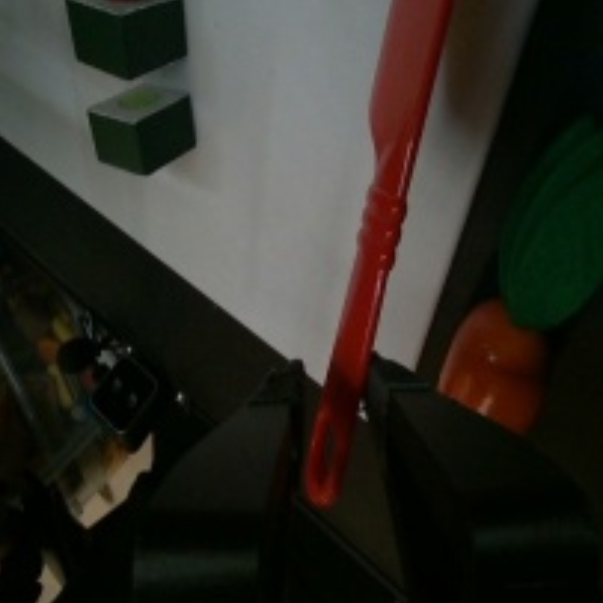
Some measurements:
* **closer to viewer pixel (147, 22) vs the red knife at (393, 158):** the red knife at (393, 158)
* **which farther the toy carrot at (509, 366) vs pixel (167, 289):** pixel (167, 289)
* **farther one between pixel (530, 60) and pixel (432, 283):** pixel (432, 283)
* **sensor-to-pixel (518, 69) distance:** 15.3 centimetres
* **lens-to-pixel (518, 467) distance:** 7.8 centimetres
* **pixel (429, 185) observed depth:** 18.3 centimetres
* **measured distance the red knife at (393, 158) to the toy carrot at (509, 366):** 8.6 centimetres
